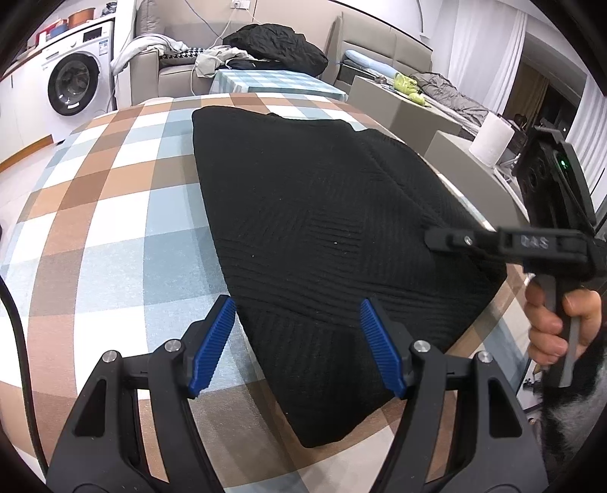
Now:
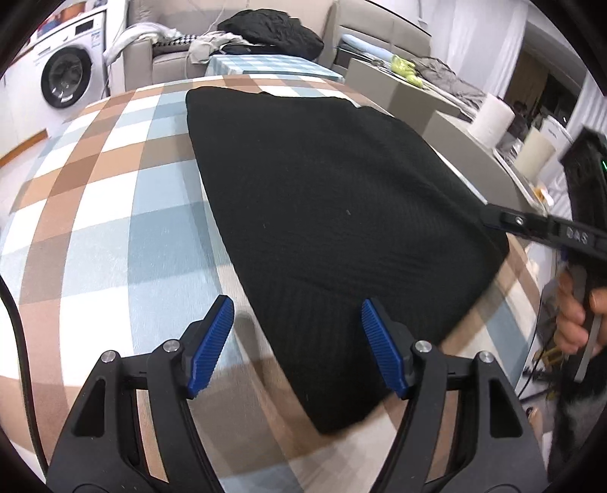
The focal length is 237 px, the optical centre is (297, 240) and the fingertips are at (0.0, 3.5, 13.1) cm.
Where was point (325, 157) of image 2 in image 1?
[328, 183]
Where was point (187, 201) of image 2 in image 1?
[193, 225]
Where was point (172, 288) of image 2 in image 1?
[190, 310]
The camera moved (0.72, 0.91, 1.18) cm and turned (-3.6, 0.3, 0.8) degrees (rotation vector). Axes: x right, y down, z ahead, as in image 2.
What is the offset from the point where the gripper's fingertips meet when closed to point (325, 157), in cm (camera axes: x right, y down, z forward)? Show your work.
In image 1: (328, 183)
Lens distortion: too large to triangulate
Estimated depth ≈ 25.5 cm
Right of the camera ≈ 3.2 cm
Down from the camera ≈ -9.5 cm
From the fingertips = (right, down, depth) − fingertips = (3.2, -9.5, 25.5) − (0.0, 3.5, 13.1) = (3.2, -13.0, 12.4) cm
Between the fingers? no
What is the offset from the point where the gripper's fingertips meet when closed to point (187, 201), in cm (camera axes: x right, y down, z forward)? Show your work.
In image 1: (193, 225)
Lens distortion: too large to triangulate
Estimated depth ≈ 20.3 cm
Right of the camera ≈ -10.3 cm
Down from the camera ≈ -3.7 cm
From the fingertips = (right, down, depth) − fingertips = (-10.3, -3.7, 20.3) − (0.0, 3.5, 13.1) = (-10.3, -7.2, 7.2) cm
Between the fingers? no
